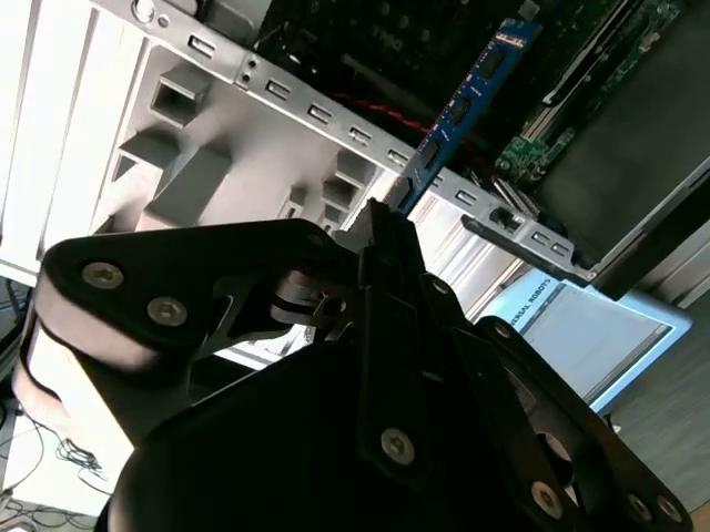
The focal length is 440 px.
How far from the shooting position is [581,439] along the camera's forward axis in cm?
9.5

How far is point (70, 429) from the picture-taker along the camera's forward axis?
82mm

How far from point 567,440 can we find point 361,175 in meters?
0.30

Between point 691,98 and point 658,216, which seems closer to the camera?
point 658,216

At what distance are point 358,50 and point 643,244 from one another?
24.1 cm

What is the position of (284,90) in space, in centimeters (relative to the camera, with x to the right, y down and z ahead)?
(-3.2, -8.1, 20.5)

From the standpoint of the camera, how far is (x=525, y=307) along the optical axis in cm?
44.9

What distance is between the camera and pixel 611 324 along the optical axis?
0.48 metres

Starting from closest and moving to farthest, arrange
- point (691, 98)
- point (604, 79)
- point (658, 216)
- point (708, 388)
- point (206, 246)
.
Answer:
point (206, 246) → point (658, 216) → point (691, 98) → point (604, 79) → point (708, 388)

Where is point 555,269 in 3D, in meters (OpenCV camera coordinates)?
(0.134, 0.005, 0.292)

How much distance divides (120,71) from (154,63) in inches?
1.23

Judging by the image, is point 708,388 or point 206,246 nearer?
point 206,246

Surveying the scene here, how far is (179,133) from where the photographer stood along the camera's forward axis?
1.246 ft

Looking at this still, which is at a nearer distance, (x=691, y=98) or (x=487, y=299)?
(x=691, y=98)

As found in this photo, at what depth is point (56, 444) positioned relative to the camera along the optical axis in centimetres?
171.4

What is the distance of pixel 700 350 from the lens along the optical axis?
1714 millimetres

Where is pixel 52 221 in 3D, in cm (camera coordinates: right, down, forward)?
(-29.7, -4.1, 42.9)

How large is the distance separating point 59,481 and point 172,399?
2319 mm

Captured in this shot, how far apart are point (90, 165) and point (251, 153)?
15.0cm

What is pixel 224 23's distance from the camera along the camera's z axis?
200 millimetres

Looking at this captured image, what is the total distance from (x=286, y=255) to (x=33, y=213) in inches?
17.26

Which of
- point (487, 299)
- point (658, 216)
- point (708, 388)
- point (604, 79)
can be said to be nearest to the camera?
point (658, 216)

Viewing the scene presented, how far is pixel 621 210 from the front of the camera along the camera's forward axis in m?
0.30
